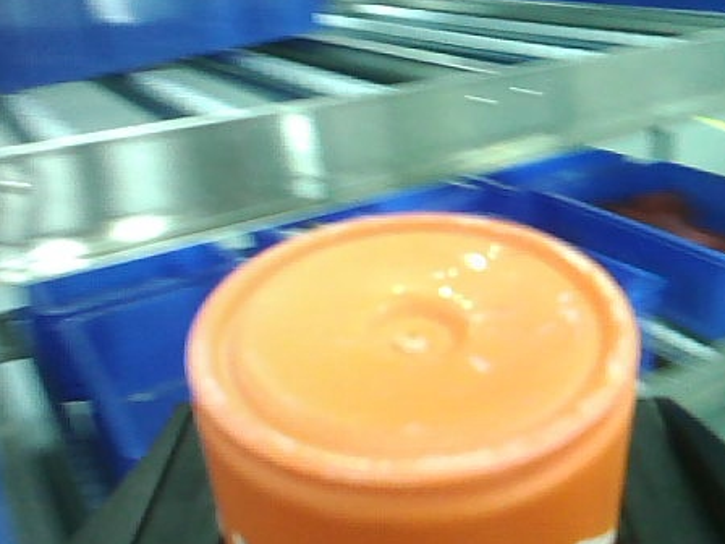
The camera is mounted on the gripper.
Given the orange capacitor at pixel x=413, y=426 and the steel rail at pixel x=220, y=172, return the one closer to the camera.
the orange capacitor

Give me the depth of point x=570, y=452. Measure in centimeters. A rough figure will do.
7 centimeters

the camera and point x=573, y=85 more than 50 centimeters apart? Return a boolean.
true

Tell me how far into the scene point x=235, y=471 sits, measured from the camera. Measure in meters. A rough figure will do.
0.08 meters

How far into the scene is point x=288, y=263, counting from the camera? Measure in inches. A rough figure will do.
4 inches

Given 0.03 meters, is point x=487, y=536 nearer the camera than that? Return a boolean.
false

